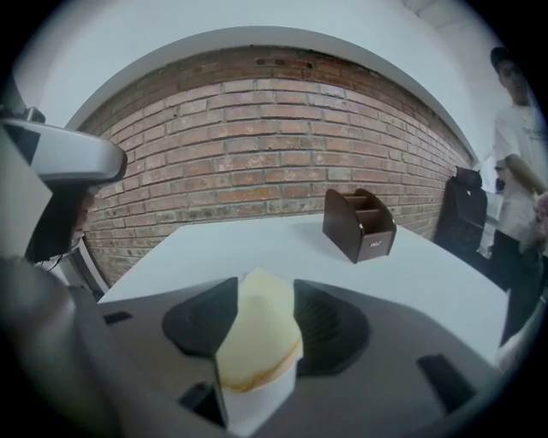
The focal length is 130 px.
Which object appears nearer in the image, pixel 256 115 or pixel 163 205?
pixel 256 115

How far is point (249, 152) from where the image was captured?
0.413 m

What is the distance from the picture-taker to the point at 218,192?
445 millimetres

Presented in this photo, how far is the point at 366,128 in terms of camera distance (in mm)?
406

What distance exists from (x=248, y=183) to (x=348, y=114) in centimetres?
49.0

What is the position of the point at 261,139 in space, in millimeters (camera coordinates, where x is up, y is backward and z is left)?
(267, -401, 31)

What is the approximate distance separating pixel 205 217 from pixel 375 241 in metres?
0.526

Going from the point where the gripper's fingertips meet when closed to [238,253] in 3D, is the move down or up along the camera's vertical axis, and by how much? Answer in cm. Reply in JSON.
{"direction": "down", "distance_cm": 3.1}

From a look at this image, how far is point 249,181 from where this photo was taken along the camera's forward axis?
0.444 m

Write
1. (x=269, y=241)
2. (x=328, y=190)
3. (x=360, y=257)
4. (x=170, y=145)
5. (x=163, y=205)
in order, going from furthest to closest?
(x=163, y=205)
(x=170, y=145)
(x=269, y=241)
(x=328, y=190)
(x=360, y=257)

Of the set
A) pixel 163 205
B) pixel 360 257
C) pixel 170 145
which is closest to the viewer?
pixel 360 257

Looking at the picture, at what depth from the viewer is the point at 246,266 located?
0.825 ft

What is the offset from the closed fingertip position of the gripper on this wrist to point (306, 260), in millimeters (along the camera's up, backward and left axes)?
(-35, -148, -82)

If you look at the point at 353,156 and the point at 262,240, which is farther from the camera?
the point at 353,156

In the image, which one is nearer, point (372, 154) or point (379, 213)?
point (379, 213)

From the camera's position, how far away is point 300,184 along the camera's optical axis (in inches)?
18.20

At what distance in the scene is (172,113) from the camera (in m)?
0.328

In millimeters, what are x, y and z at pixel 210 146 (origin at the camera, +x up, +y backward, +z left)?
(248, -391, 209)

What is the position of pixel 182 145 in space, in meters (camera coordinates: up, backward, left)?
(0.260, -0.376, 0.315)

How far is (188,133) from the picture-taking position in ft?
1.199

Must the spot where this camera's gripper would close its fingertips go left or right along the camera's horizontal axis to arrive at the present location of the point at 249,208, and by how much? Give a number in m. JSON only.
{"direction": "left", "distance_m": 0.071}

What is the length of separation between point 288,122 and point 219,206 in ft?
1.280

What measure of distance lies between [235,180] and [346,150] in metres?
0.442

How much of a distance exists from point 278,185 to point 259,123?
0.228 m

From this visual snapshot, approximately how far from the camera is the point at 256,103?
14.08 inches

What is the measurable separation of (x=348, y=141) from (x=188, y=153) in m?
0.607

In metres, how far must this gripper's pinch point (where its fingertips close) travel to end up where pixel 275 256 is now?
0.175
